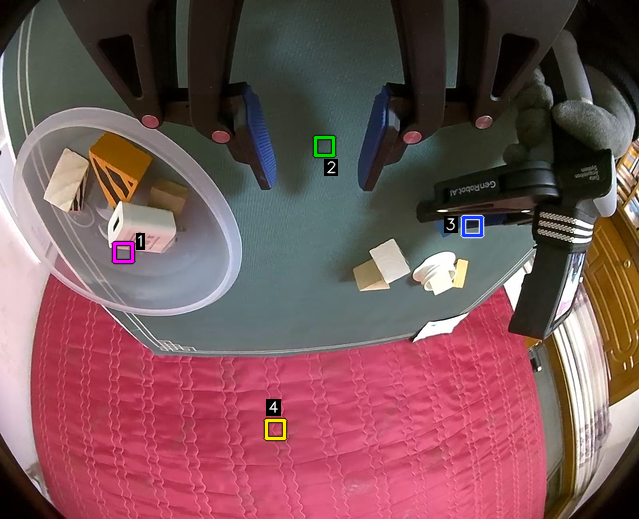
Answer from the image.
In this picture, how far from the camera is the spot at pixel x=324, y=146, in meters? 0.157 m.
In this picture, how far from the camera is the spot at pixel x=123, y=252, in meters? 0.191 m.
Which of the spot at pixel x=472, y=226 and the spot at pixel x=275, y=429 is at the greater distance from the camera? The spot at pixel x=275, y=429.
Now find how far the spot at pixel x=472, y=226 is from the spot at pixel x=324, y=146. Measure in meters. 0.173 m.
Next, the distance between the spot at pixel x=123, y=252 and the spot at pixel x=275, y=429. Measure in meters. 0.453 m.
